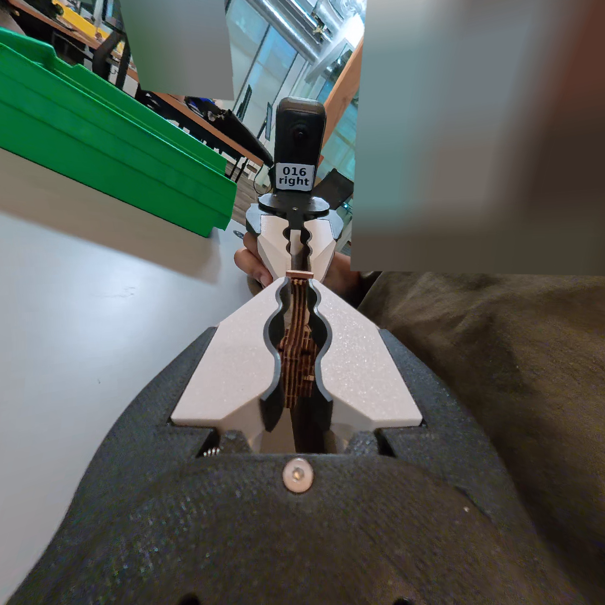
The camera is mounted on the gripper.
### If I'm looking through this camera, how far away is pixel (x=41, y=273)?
19.6cm

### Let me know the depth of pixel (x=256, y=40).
499.1cm

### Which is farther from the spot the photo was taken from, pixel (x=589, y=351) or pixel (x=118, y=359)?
Pixel (x=118, y=359)

